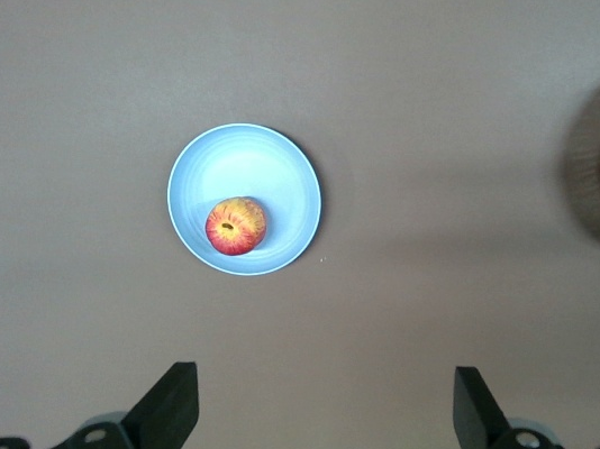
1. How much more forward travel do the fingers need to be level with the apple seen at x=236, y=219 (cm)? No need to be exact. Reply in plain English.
The axial distance from the jaws to the apple seen at x=236, y=219 is 37 cm.
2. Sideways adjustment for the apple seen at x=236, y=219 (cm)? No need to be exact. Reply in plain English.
The off-center distance of the apple seen at x=236, y=219 from the gripper centerline is 13 cm left.
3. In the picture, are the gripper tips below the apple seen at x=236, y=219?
Yes.
